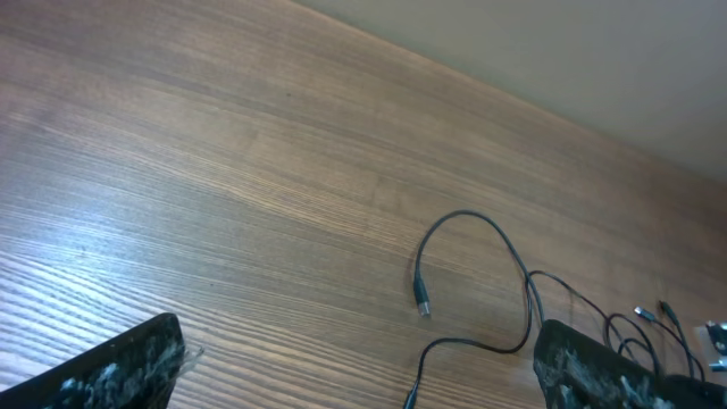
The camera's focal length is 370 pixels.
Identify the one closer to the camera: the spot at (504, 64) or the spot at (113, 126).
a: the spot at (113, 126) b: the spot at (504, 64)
a
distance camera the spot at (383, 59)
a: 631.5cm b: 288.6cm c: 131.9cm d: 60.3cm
d
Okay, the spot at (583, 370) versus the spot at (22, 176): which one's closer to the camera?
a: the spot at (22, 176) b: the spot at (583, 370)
b
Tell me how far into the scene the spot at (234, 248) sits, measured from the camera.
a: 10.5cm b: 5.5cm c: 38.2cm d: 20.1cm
c
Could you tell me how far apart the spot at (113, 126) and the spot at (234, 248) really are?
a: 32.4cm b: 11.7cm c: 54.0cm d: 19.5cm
d
